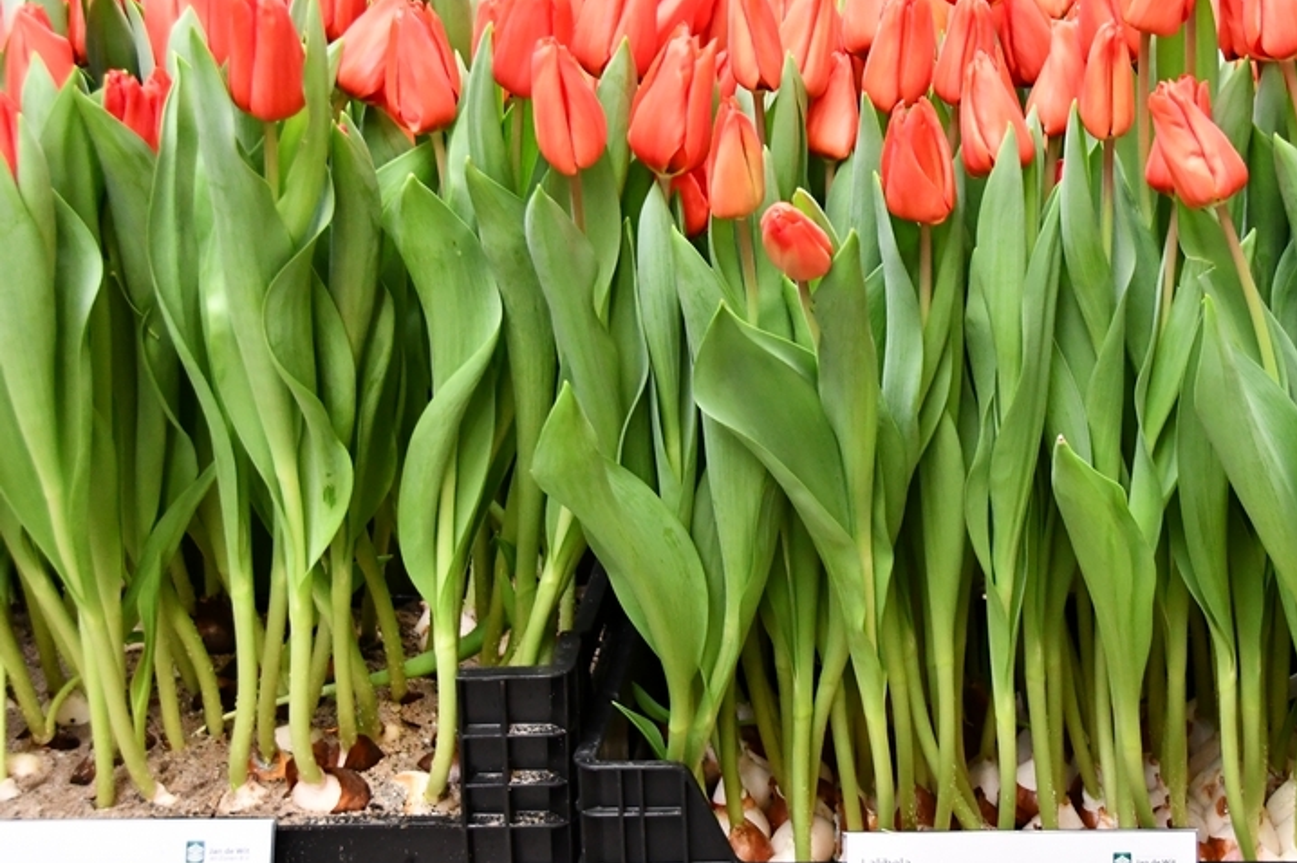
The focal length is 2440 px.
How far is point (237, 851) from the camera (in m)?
1.063
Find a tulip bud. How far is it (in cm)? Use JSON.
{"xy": [564, 111], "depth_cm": 101.0}
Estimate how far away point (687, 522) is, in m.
1.075
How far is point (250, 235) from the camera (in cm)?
103.7
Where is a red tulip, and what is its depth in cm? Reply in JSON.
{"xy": [676, 107], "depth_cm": 101.1}
